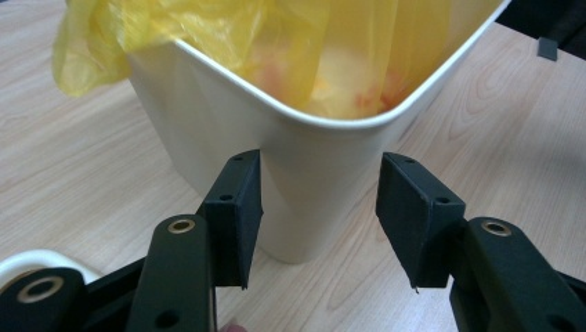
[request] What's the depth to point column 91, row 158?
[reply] About 231 millimeters
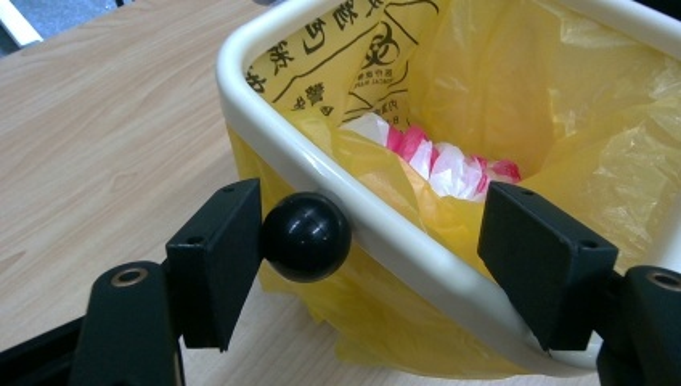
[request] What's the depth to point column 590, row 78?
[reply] About 178 millimeters
